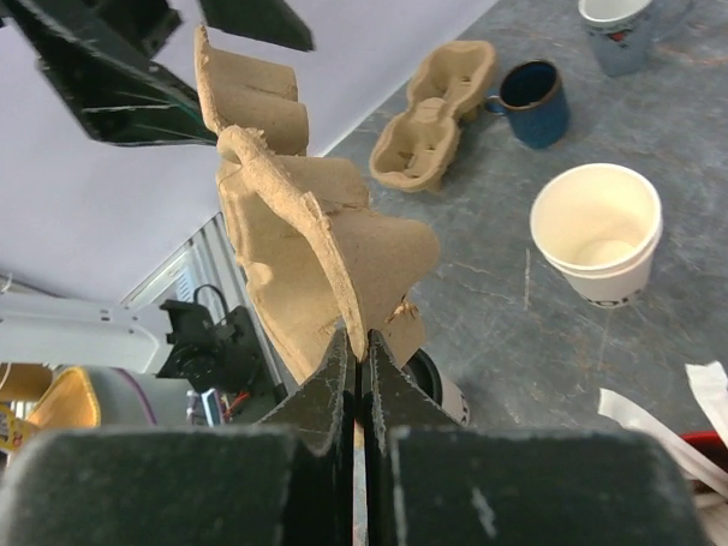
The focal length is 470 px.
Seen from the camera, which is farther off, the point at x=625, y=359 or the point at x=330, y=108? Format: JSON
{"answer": "point at x=330, y=108"}
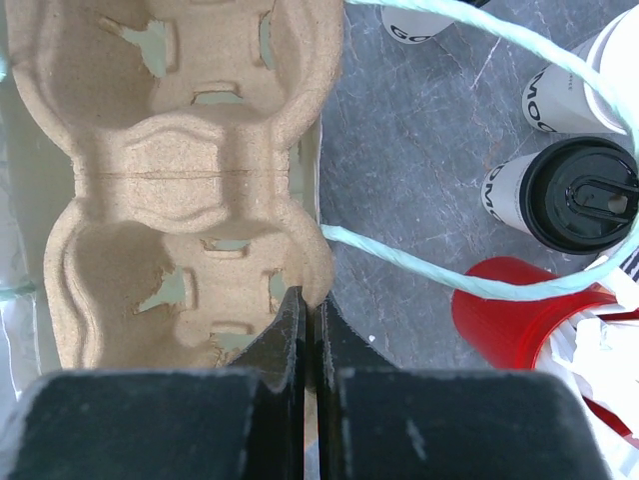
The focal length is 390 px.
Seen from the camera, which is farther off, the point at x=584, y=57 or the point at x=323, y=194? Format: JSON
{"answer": "point at x=323, y=194"}
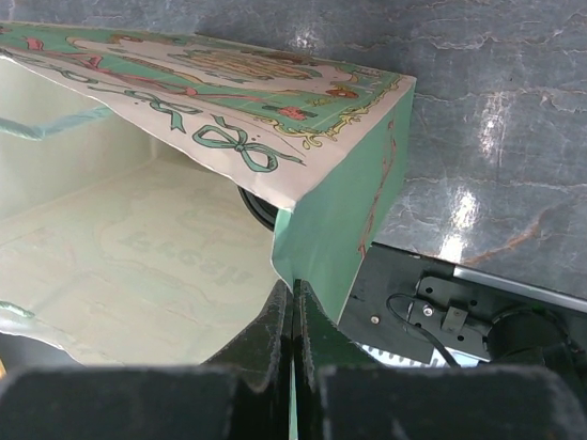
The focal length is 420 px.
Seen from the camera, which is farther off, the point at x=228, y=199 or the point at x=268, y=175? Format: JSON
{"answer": "point at x=228, y=199"}
